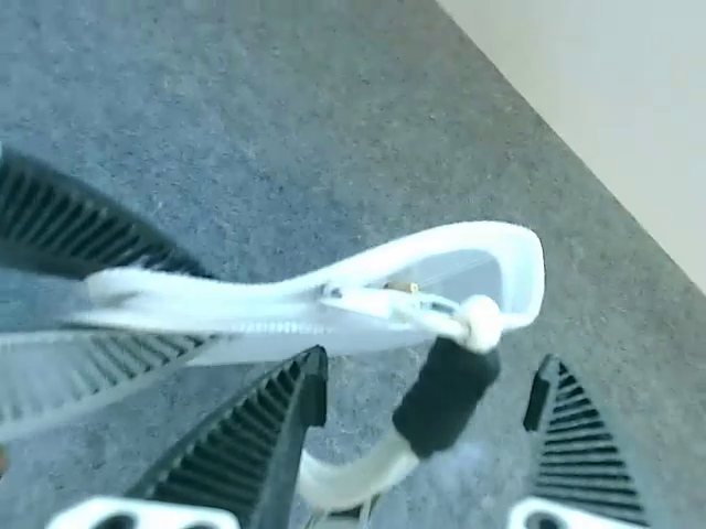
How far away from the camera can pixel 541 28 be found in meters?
0.486

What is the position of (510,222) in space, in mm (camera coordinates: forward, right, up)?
(439, 126, 38)

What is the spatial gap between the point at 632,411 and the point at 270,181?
329mm

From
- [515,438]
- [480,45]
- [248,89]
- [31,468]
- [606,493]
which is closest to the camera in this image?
[606,493]

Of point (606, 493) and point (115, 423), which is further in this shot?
point (115, 423)

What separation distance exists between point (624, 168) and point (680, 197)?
55mm

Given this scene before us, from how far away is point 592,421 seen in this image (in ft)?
0.328

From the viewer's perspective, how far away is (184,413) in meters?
0.285

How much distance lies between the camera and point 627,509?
80mm

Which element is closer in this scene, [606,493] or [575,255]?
[606,493]

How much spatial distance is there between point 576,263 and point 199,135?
13.11 inches

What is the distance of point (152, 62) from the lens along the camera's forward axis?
1.321 ft

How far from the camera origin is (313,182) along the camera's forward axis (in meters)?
0.395

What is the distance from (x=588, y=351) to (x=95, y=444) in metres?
0.348

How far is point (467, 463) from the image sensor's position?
0.319 m

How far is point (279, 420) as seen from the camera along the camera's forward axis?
0.098 m

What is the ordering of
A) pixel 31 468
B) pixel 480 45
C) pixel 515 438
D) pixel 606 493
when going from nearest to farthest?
1. pixel 606 493
2. pixel 31 468
3. pixel 515 438
4. pixel 480 45

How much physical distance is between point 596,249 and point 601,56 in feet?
0.578

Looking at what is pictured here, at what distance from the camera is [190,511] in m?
0.072

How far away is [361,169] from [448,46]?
0.219m

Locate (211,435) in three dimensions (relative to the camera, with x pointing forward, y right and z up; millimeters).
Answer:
(88, -27, -30)

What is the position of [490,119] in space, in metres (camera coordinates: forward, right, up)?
(0.500, 0.124, 0.146)

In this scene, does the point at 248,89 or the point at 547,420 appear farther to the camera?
the point at 248,89
